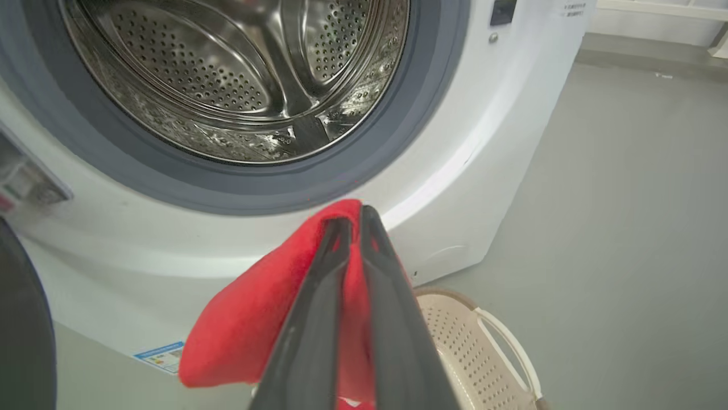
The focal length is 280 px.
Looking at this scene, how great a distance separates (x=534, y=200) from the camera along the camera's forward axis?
0.709m

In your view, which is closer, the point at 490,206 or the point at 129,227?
the point at 129,227

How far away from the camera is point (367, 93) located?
564 millimetres

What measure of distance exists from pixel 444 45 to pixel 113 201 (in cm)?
32.8

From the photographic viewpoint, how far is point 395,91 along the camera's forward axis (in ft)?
1.034

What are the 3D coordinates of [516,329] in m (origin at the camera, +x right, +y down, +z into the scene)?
(0.281, 0.238, 0.497)

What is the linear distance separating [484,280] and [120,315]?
1.947ft

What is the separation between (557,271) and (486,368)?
0.299m

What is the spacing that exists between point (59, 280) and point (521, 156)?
0.529 m

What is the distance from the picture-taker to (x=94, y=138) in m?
0.204

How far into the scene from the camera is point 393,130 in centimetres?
30.1

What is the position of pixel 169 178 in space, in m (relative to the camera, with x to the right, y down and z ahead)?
(-0.173, -0.018, 0.248)

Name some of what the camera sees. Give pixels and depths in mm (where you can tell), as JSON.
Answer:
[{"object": "basket", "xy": [472, 353], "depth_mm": 418}, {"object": "red garment", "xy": [249, 331]}]

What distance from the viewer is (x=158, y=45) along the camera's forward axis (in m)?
0.492

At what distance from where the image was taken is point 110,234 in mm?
261

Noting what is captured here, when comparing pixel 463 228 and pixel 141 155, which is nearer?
pixel 141 155

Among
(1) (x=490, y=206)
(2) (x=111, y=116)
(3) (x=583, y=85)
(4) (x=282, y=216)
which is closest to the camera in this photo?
(2) (x=111, y=116)

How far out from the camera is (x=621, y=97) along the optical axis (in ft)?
3.350
